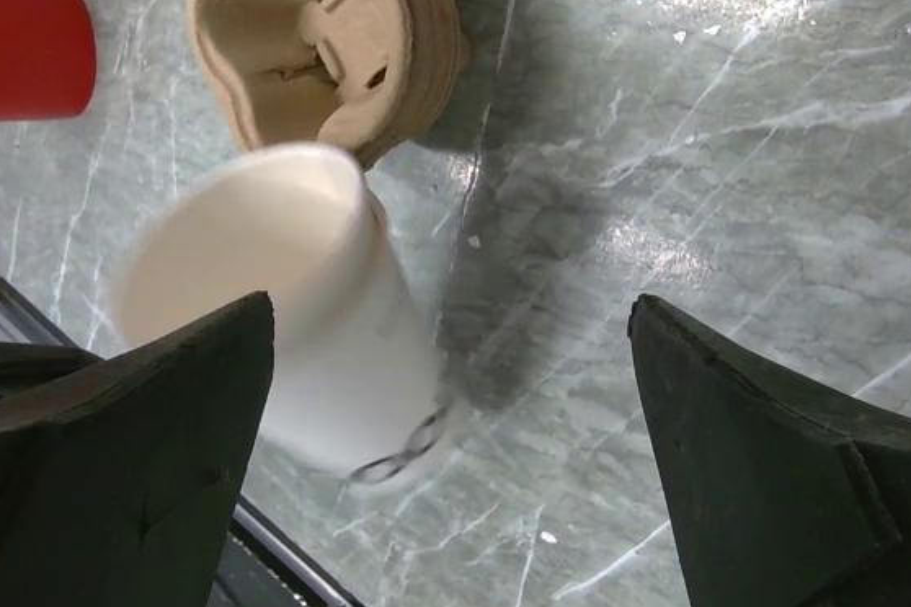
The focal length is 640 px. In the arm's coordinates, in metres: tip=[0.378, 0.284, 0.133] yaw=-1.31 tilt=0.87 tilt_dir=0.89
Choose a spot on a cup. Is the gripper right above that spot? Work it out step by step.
Cup: at (288, 222)
Going straight down, the gripper lands at: (641, 222)
Error right in the picture ≈ -0.091 m
Error up in the picture ≈ 0.005 m
Picture right, in the arm's axes = (cos(yaw), sin(yaw)) = (cos(-1.31), sin(-1.31)) = (0.258, -0.966)
Picture up, in the arm's axes = (-sin(yaw), cos(yaw)) = (0.966, 0.258)
Move = error right * picture right + error up * picture up = -0.091 * (0.258, -0.966) + 0.005 * (0.966, 0.258) = (-0.019, 0.089) m
Goal = tip + move = (0.378, 0.284) + (-0.019, 0.089) = (0.359, 0.373) m
Length of the move = sqrt((-0.019)^2 + 0.089^2) = 0.091 m
Lined up (within 0.02 m)? 0.091 >= 0.02, so no
